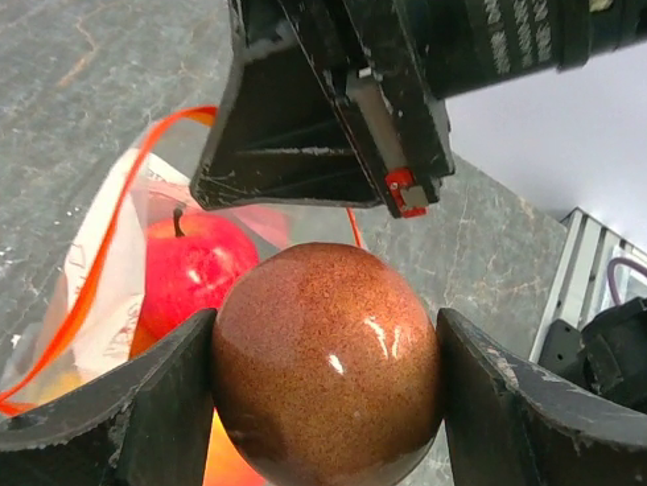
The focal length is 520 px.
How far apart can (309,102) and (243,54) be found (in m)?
0.026

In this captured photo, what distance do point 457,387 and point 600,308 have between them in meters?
0.544

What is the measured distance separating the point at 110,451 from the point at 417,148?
0.099 metres

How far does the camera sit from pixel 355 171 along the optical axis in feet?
0.563

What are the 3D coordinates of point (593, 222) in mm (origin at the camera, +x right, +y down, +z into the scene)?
(356, -27, 668)

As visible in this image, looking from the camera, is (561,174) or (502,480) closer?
(502,480)

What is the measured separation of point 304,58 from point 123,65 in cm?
49.3

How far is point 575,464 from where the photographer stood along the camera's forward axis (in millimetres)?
62

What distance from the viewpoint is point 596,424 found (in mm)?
68

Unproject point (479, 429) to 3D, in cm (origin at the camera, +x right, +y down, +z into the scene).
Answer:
(3.2, 3.8, 10.2)

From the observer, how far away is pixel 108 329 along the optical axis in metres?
0.201

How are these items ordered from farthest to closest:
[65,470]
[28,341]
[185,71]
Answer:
[185,71], [28,341], [65,470]

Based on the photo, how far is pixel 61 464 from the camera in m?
0.060

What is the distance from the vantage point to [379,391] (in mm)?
107

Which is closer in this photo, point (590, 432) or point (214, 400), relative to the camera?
point (590, 432)

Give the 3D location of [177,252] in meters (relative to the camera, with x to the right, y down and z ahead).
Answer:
(-0.081, 0.006, 0.291)

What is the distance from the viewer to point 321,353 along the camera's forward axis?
10.8 cm

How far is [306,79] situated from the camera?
0.486 feet

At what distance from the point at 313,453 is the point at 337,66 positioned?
9.1cm

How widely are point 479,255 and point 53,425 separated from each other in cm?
53.8

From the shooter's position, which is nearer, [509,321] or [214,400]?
[214,400]

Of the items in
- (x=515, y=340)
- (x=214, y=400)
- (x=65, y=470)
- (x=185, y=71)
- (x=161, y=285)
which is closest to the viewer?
(x=65, y=470)

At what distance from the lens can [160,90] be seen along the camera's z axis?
0.559 m
